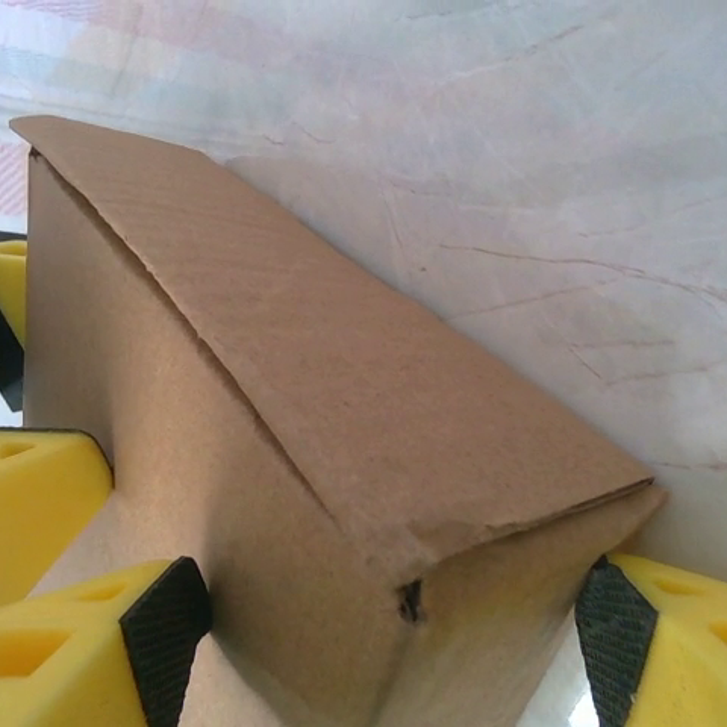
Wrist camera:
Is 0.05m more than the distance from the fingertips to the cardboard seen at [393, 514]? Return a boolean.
True
